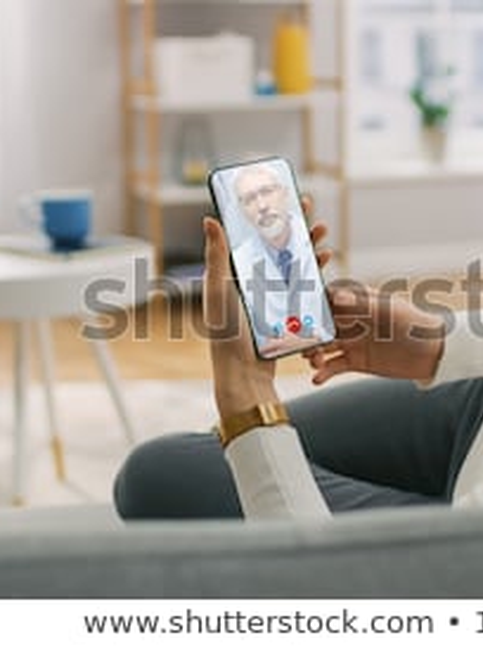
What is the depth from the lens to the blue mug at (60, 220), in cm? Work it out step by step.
Edges: (20, 208), (93, 208)
Real size across the view ≈ 12.3 cm
Size in pixels = 93 − 20 = 73 px
Focal length ≈ 1280 px
Depth = focal length × real size / size in pixels = 1280 × 12.3 / 73 = 215.7 cm
